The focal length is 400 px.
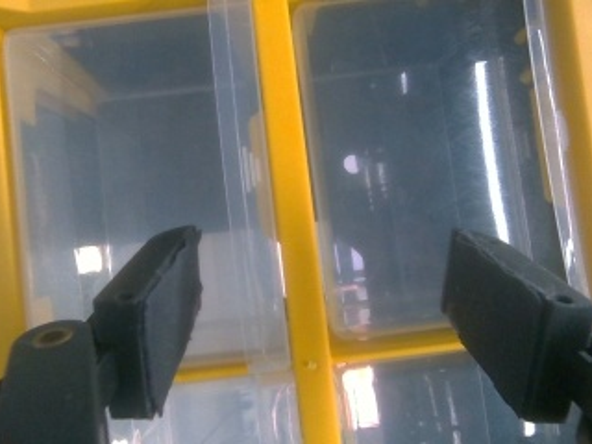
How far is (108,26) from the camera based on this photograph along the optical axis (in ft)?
0.44

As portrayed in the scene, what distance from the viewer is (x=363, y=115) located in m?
0.14

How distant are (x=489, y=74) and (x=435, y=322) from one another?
0.09 meters

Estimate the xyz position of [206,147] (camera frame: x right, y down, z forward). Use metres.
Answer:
(-0.031, -0.026, 0.137)

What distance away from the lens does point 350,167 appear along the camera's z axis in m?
0.14

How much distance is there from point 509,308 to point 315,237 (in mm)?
60

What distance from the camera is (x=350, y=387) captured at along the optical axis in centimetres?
12.9

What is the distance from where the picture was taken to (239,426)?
133 mm

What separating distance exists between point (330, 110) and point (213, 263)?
6.4 cm

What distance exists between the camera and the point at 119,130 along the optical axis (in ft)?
0.45

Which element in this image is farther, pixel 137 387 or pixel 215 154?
pixel 215 154

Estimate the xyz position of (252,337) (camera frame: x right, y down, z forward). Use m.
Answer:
(-0.013, 0.035, 0.123)

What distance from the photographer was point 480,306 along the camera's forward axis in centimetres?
8.8

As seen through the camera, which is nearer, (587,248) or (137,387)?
(137,387)

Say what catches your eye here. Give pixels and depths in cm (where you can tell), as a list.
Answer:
- yellow upright divider (285, 185): 12.5 cm
- clear drawer (134, 185)

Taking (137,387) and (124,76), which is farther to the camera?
(124,76)

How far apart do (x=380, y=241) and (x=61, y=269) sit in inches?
4.22

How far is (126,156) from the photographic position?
0.14m
